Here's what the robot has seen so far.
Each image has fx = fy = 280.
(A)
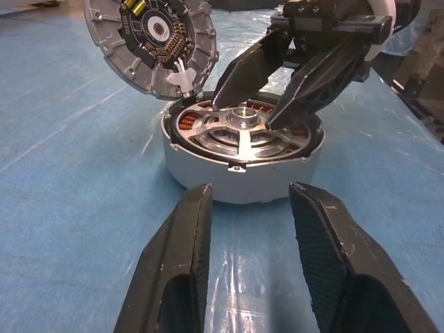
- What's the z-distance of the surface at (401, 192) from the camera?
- 6.8 in.
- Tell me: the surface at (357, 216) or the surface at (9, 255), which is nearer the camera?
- The surface at (9, 255).
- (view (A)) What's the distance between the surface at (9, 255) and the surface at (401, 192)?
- 8.7 in.
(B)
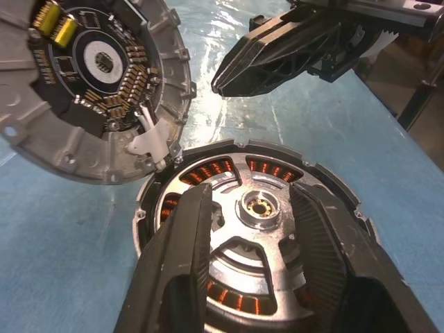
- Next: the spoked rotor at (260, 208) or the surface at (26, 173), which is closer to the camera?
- The spoked rotor at (260, 208).
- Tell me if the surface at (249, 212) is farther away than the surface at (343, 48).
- No.
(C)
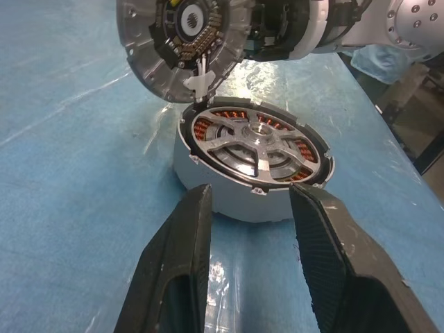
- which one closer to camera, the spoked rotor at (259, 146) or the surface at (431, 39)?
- The spoked rotor at (259, 146).
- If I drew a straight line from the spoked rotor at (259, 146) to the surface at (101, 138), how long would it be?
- 4.2 in.
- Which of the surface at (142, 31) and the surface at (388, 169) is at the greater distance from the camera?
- The surface at (388, 169).
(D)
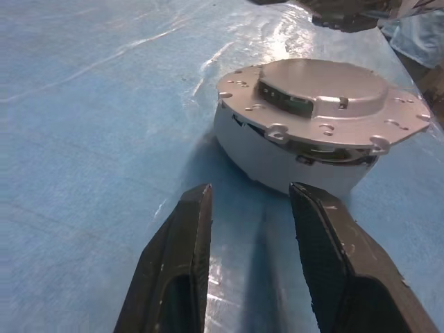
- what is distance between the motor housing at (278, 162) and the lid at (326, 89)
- 1.4 in.
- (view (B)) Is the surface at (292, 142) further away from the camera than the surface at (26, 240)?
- Yes.
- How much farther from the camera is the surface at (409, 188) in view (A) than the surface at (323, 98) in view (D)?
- 2.9 in.
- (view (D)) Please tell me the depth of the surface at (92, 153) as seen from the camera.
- 5.4 in.
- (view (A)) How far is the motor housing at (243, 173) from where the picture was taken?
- 5.1 in.
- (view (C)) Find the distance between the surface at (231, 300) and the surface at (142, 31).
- 5.0 in.
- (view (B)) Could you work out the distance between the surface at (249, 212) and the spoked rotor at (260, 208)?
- 0.2 in.
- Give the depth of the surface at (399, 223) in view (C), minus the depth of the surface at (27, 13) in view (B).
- 4.1 in.
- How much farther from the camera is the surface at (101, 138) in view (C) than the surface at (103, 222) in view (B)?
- 1.7 in.
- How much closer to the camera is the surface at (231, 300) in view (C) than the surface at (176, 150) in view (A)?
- 0.9 in.
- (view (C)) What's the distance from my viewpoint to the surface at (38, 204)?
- 5.1 in.
